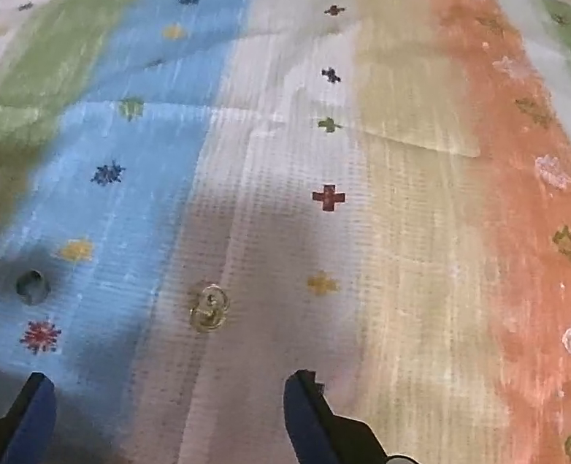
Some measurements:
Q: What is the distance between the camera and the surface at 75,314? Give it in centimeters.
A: 22 centimeters.
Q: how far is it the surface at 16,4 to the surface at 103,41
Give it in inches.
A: 7 inches.
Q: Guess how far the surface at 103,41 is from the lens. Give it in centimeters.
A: 36 centimeters.
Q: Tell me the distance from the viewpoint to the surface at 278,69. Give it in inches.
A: 13 inches.
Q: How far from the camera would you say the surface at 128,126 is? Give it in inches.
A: 12 inches.
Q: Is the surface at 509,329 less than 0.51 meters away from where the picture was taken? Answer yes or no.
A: Yes.
